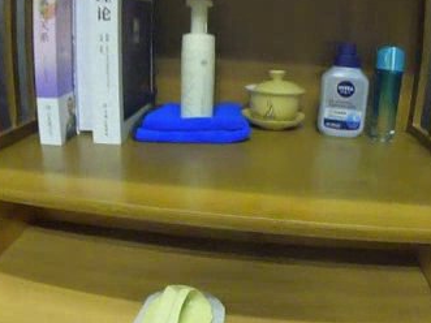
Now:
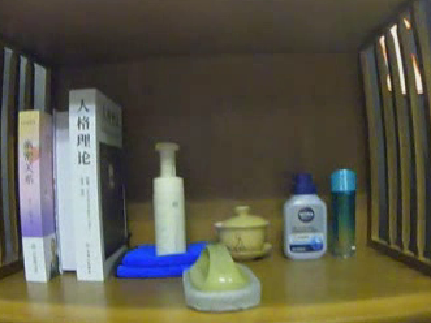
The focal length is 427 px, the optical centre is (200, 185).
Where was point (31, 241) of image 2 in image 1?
[46, 101]
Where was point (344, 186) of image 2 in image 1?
[391, 65]
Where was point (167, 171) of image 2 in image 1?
[198, 28]
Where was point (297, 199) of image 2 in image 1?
[338, 71]
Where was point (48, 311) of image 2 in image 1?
[61, 185]
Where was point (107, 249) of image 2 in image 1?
[127, 109]
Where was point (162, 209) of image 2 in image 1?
[190, 67]
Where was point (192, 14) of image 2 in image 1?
out of view
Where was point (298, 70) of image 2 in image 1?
out of view
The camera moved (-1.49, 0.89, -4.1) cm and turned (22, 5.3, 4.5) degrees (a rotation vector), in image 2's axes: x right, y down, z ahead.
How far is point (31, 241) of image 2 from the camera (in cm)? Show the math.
Match in image 1: (46, 101)
Lens distortion: too large to triangulate
Depth ≈ 50.0 cm
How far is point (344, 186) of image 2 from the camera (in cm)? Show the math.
Match in image 1: (391, 65)
Lens distortion: too large to triangulate
Depth ≈ 59.6 cm
